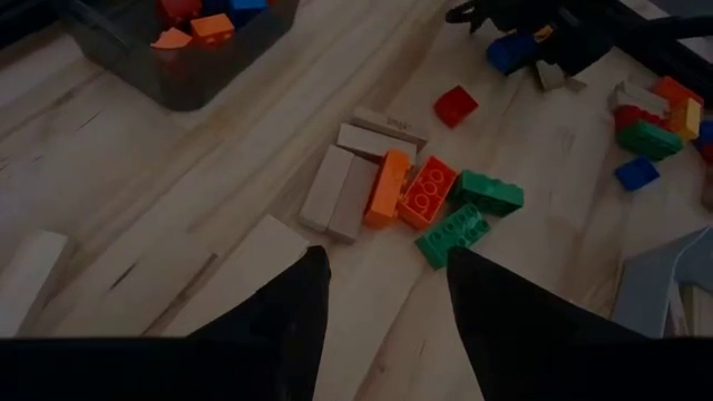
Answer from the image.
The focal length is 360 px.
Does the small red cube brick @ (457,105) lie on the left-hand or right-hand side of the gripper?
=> right
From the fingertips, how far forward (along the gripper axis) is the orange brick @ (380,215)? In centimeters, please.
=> 17.8 cm
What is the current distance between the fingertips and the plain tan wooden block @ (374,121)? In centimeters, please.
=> 24.7 cm
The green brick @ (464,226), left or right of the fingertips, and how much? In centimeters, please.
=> right 8.3 cm
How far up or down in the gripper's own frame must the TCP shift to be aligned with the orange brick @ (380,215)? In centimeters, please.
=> down 5.5 cm
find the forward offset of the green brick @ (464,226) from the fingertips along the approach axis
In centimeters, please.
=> 19.9 cm
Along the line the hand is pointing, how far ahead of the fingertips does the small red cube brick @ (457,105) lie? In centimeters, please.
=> 29.0 cm
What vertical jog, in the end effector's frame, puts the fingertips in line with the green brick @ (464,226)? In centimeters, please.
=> down 7.3 cm
